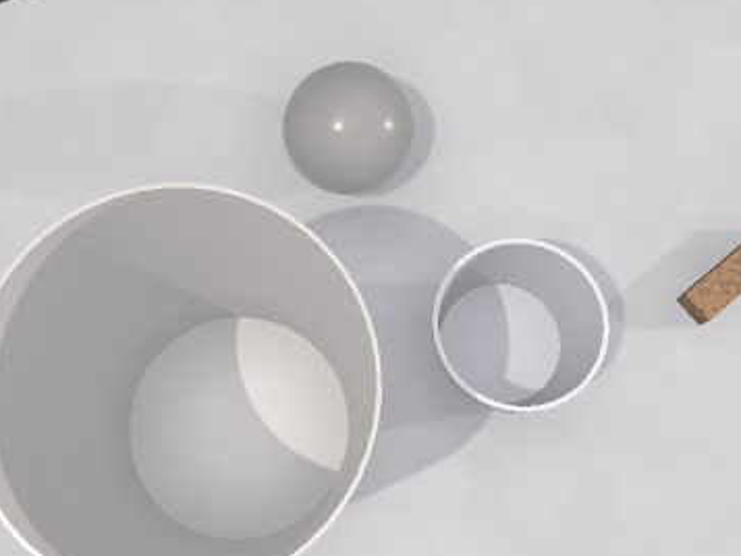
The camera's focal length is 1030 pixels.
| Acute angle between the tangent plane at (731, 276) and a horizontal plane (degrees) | 1 |
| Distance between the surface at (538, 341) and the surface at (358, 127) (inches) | 6 |
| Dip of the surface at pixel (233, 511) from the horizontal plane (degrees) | 0 |
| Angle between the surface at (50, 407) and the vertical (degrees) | 2 |
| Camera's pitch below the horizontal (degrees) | 78 |
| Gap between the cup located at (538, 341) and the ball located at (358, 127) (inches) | 2 |
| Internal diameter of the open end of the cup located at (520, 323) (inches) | 3 |
